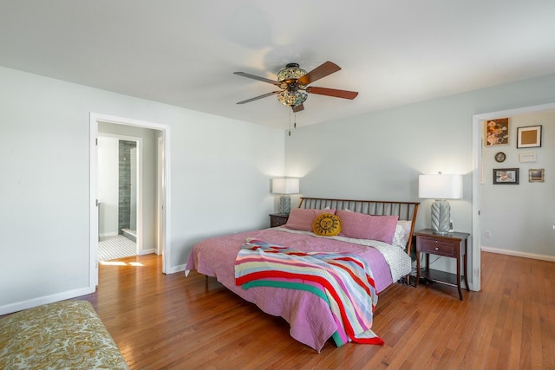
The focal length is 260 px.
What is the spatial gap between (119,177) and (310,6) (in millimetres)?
6349

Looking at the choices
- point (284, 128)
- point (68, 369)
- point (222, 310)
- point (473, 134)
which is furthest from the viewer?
point (284, 128)

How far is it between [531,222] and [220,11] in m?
5.89

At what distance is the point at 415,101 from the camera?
3.69m

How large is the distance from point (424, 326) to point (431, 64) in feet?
8.26

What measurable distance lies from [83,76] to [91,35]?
1.04 m

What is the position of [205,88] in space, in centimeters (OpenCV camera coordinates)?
(-90, -119, 320)

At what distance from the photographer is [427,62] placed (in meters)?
2.51

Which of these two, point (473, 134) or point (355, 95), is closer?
point (355, 95)

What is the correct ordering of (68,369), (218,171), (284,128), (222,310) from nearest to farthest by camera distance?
1. (68,369)
2. (222,310)
3. (218,171)
4. (284,128)

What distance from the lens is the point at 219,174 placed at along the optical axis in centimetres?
450

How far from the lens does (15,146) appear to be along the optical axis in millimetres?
2748

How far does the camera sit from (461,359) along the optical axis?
6.40ft

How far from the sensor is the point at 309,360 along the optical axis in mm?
1957

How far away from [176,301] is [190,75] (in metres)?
2.54

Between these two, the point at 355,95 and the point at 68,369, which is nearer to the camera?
the point at 68,369

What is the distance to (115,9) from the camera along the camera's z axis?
5.79ft

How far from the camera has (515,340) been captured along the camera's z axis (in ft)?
7.12

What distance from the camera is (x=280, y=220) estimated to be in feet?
15.9

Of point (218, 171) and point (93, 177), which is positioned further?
point (218, 171)

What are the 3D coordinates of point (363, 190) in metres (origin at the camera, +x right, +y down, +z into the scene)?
(1.45, 0.09, 4.34)

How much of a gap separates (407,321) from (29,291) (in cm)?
397

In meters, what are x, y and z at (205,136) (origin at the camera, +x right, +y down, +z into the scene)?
(-1.19, -0.81, 4.31)
